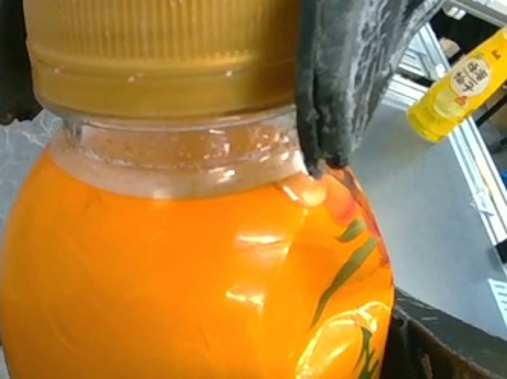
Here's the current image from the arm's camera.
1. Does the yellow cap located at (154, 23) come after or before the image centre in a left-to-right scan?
Before.
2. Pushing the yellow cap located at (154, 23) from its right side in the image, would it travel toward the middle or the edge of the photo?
The edge.
